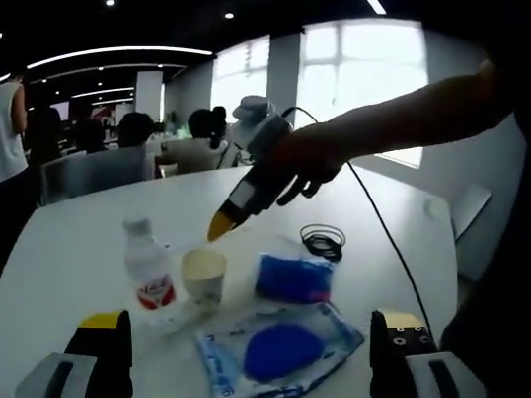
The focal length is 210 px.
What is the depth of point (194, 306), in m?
0.31
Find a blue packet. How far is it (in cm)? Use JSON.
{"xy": [293, 278], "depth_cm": 35.0}
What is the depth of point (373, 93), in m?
1.75
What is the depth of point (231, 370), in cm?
20.7
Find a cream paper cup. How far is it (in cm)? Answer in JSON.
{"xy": [203, 273], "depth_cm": 28.4}
